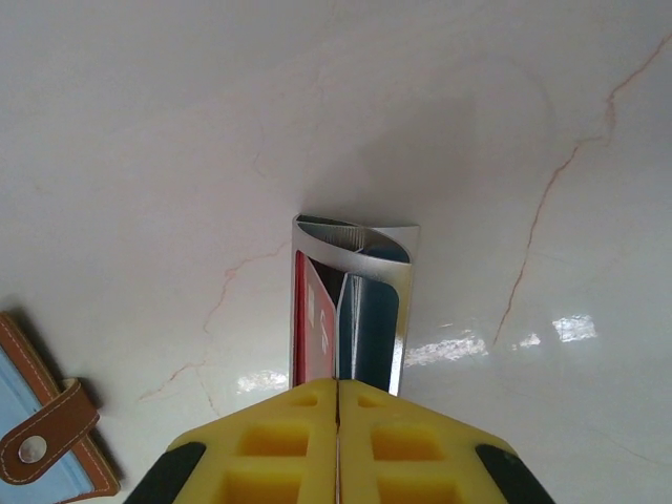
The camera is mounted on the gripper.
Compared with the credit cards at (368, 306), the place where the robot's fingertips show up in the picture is lower.
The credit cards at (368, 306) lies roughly 27 mm from the fingertips.
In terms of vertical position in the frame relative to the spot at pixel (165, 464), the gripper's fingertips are further up.
